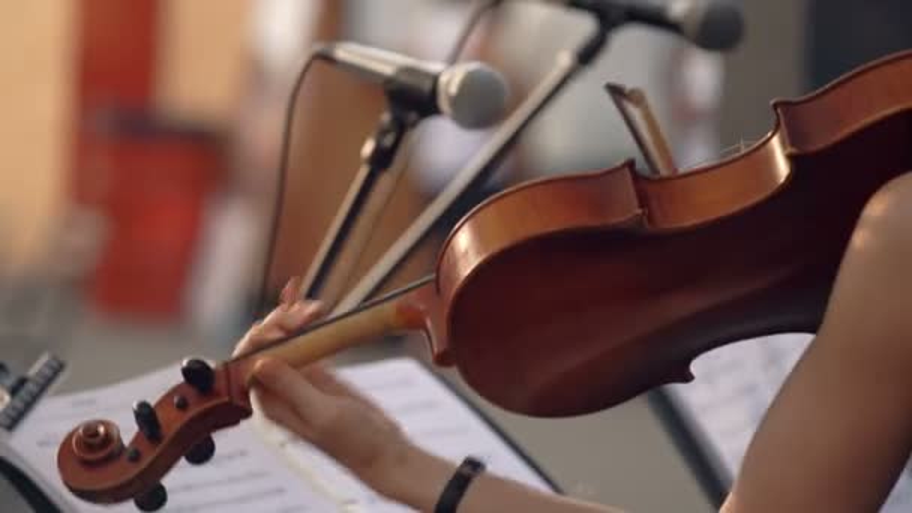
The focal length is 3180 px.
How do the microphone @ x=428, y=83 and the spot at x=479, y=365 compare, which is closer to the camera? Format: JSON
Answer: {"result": "spot at x=479, y=365"}
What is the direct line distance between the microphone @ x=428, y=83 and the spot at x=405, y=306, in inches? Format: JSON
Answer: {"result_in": 15.7}
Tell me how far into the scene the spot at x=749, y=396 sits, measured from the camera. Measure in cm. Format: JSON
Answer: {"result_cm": 273.3}
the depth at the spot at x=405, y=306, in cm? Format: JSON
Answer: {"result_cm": 223.0}
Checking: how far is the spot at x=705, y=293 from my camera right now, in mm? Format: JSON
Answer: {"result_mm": 2274}
